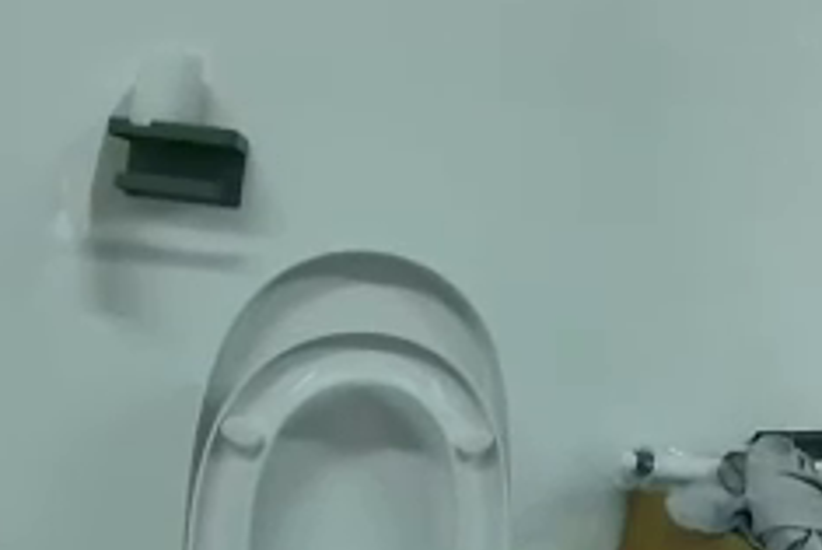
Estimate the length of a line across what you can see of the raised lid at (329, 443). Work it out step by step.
True size ≈ 33.1 cm
Endpoints: (192, 447), (503, 438)
Apparent size = √((503 − 192)² + (447 − 438)²) = 311 px
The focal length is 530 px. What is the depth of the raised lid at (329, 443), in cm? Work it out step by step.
Distance from the camera = focal length × true size ÷ apparent size = 530 × 33.1 ÷ 311 = 56.4 cm
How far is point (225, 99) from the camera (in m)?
0.702
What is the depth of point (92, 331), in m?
0.713
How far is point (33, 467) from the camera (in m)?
0.717
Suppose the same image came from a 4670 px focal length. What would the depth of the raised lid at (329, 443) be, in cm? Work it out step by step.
Distance from the camera = focal length × true size ÷ apparent size = 4670 × 33.1 ÷ 311 = 497.0 cm
